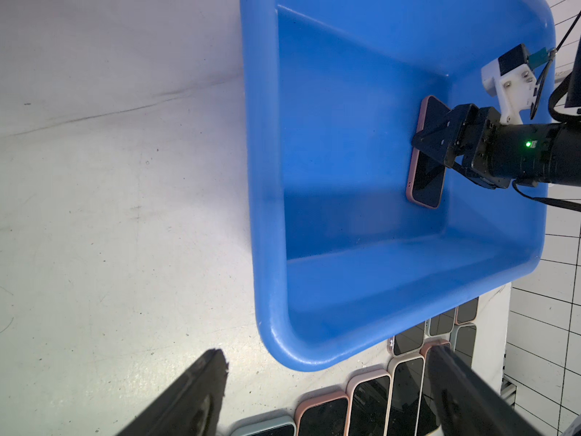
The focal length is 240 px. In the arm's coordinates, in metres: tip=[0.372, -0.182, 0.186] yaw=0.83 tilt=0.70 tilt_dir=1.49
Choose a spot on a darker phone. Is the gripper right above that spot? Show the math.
Darker phone: pixel (370, 397)
Going straight down, the gripper lands at: (273, 314)
Offset right in the picture ≈ 0.195 m
Offset up in the picture ≈ -0.203 m
Picture right, in the arm's axes = (cos(yaw), sin(yaw)) = (cos(0.83), sin(0.83)) = (0.675, 0.738)
Picture up, in the arm's axes = (-sin(yaw), cos(yaw)) = (-0.738, 0.675)
Move = offset right × picture right + offset up × picture up = 0.195 × (0.675, 0.738) + (-0.203) × (-0.738, 0.675) = (0.281, 0.007) m
New position = tip + move = (0.372, -0.182) + (0.281, 0.007) = (0.653, -0.175) m
Distance to move = √(0.281² + 0.007²) = 0.281 m
Lined up (within 0.02 m)? 0.281 ≥ 0.02, so no
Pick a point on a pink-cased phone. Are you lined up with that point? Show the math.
Pink-cased phone: pixel (314, 402)
Going straight down, the gripper lands at: (273, 314)
Offset right in the picture ≈ 0.102 m
Offset up in the picture ≈ -0.169 m
Picture right, in the arm's axes = (cos(yaw), sin(yaw)) = (cos(0.83), sin(0.83)) = (0.675, 0.738)
Picture up, in the arm's axes = (-sin(yaw), cos(yaw)) = (-0.738, 0.675)
Move = offset right × picture right + offset up × picture up = 0.102 × (0.675, 0.738) + (-0.169) × (-0.738, 0.675) = (0.194, -0.039) m
New position = tip + move = (0.372, -0.182) + (0.194, -0.039) = (0.566, -0.221) m
Distance to move = √(0.194² + (-0.039)²) = 0.198 m
Lined up (within 0.02 m)? 0.198 ≥ 0.02, so no
